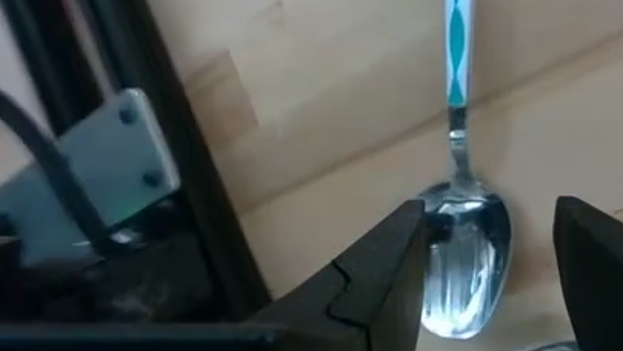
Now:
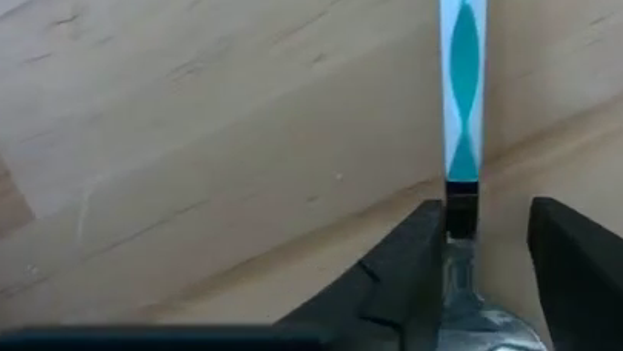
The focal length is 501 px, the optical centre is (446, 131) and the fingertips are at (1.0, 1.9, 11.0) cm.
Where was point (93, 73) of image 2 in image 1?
[288, 48]
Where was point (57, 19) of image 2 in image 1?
[274, 19]
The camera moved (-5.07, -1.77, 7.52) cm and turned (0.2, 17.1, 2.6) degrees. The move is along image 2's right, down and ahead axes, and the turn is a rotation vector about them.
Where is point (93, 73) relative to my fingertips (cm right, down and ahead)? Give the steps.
Match in image 1: (288, 48)
Lens distortion: small
Without the rotation = (288, 48) rotated by (-0.2, -17.1, -2.6) degrees = (96, 49)
Disparity in y = 49 - 73 = -24 px
Pixels from centre = 49 - 131 = -82 px
Depth = (focal length * move down - pixels from centre * move ahead) / disparity = (501 * (-1.77) - (-82) * 7.52) / (-24) = (-886.77 - (-616.64)) / (-24) = -270.13 / (-24) = 11.3 cm
Right of the camera = (x - centre x) * depth / focal length = (93 - 446) * 11.3 / 501 = -8.0 cm
Down from the camera = (y - centre y) * depth / focal length = (73 - 131) * 11.3 / 501 = -1.3 cm
Offset = (right, down, depth) - fingertips = (-8.0, -1.3, 11.3) - (1.0, 1.9, 11.0) = (-9.0, -3.2, 0.3) cm
Between the fingers? no
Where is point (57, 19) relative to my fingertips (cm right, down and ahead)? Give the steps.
Match in image 1: (274, 19)
Lens distortion: small, but the point shifts too little to triangulate reliably
Depth ~ 10.7 cm
Right of the camera = (x - centre x) * depth / focal length = (57 - 446) * 10.7 / 501 = -8.3 cm
Down from the camera = (y - centre y) * depth / focal length = (19 - 131) * 10.7 / 501 = -2.4 cm
Offset = (right, down, depth) - fingertips = (-8.3, -2.4, 10.7) - (1.0, 1.9, 11.0) = (-9.3, -4.3, -0.3) cm
Between the fingers? no
